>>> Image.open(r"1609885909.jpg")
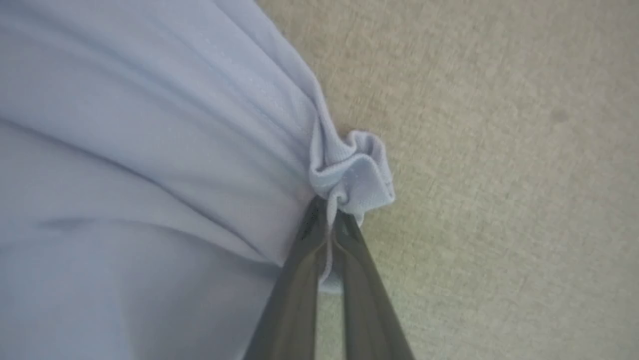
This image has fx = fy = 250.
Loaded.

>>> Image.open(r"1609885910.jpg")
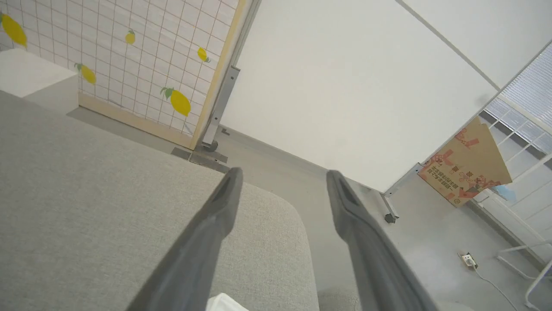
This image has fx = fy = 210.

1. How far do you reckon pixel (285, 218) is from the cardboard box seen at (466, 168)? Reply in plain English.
Around 231.6 centimeters, point to point.
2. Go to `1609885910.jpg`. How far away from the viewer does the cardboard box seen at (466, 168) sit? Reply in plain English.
Around 195.0 centimeters.
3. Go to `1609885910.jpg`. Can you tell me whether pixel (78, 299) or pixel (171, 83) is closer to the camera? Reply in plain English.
Pixel (78, 299) sits closer.
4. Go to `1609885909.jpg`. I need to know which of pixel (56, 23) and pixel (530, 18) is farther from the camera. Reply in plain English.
That would be pixel (530, 18).
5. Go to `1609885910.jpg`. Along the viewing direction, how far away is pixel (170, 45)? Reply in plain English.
Looks like 70.4 centimeters.
